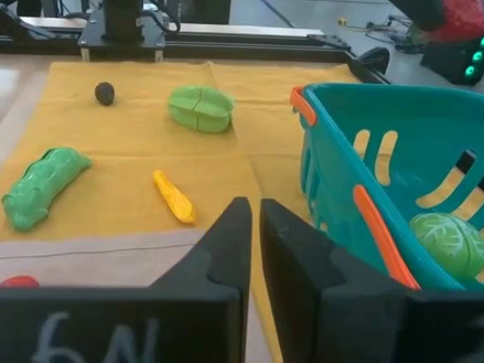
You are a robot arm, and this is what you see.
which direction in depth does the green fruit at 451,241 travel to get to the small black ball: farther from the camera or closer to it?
farther
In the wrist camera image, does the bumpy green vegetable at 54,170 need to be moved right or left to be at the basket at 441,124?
right
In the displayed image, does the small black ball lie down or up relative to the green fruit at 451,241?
up
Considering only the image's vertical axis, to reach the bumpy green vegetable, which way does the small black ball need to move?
down
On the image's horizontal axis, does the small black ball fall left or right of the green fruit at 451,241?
left
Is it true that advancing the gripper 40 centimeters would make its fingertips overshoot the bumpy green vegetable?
yes
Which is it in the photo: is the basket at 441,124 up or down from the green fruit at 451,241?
up
